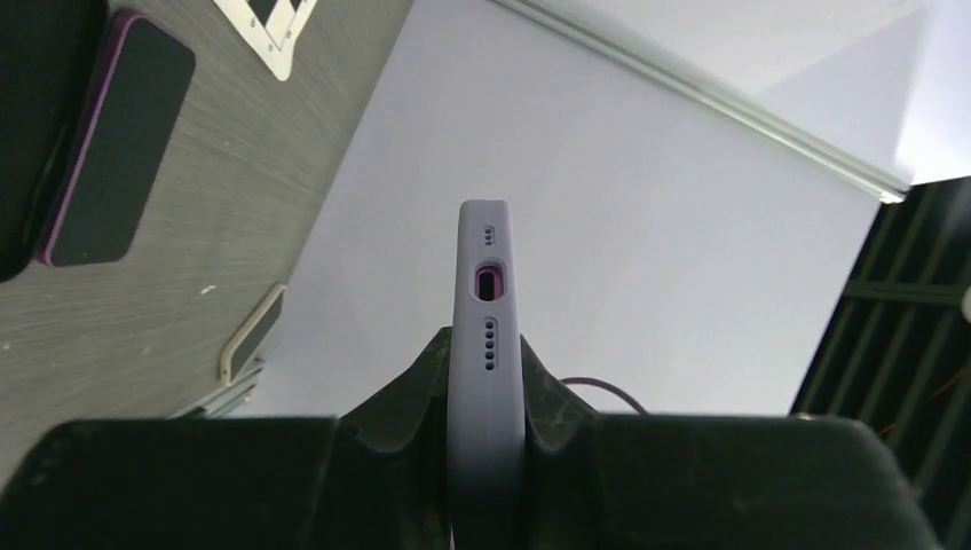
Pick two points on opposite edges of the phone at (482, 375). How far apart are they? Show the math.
Physical span ~ 1.3 cm
Edge pixels: (449, 375), (521, 375)
Span in the image = 521 - 449 = 72 px
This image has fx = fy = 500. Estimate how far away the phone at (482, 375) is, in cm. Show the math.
Distance = focal length * physical span / span in the image = 500 * 1.3 / 72 = 9.0 cm
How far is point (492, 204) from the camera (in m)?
0.126
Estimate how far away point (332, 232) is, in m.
0.818
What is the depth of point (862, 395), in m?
2.173
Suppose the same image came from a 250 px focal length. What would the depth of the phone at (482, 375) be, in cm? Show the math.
Distance = focal length * physical span / span in the image = 250 * 1.3 / 72 = 4.5 cm
